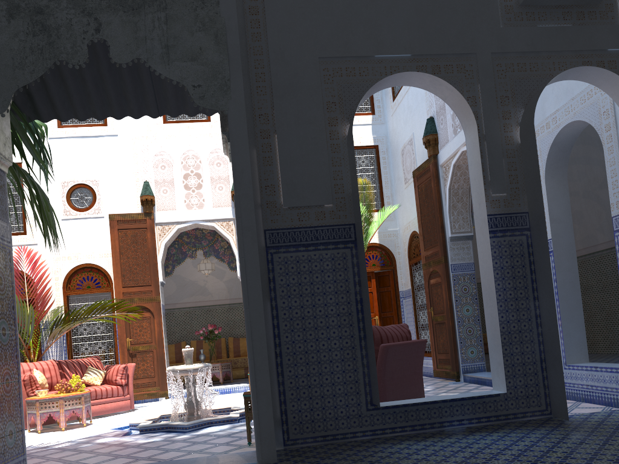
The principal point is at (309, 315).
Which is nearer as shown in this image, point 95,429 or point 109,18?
point 109,18

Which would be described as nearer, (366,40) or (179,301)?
(366,40)

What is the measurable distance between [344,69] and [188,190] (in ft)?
15.9

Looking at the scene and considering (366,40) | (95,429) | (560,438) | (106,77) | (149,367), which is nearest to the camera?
(560,438)

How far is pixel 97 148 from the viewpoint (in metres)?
7.15

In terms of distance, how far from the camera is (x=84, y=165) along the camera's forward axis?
23.3 feet

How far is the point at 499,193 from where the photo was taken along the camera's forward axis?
2.84m

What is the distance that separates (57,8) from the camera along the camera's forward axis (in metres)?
2.34

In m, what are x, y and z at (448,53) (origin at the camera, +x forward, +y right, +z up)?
(2.86, 0.75, 1.41)

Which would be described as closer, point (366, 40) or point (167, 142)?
point (366, 40)

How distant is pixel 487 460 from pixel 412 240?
209 inches

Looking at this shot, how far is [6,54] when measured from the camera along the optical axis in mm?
2304

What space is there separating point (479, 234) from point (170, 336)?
743 centimetres

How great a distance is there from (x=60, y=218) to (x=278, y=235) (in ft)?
17.9

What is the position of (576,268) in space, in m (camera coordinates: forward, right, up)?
(3.91, 1.97, 0.35)

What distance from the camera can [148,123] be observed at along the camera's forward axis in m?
7.24

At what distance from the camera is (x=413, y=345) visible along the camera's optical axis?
3.58 metres

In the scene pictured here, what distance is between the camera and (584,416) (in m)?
2.74

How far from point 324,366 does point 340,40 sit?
1.71 m

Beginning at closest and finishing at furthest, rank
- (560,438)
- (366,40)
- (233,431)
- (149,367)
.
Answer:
(560,438) < (366,40) < (233,431) < (149,367)

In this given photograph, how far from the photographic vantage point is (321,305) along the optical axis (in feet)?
8.86

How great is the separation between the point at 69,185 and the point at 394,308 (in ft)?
15.5

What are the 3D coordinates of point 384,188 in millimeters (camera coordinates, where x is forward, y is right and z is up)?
(7587, 1070, 1818)
